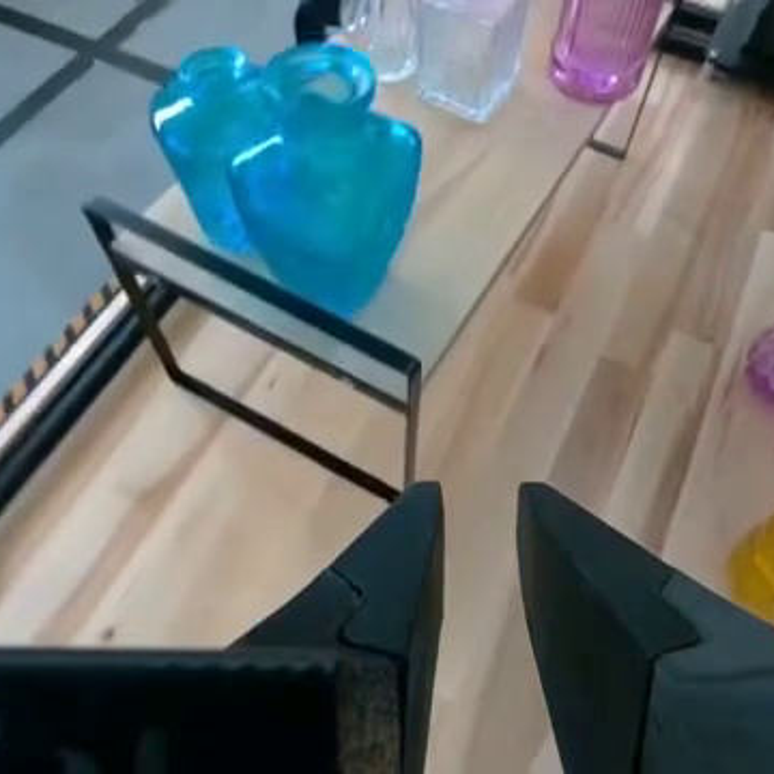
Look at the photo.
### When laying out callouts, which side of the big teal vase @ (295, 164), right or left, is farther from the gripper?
Left

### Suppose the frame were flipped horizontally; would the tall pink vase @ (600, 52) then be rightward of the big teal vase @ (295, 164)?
No

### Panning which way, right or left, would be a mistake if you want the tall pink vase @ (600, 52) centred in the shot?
Left

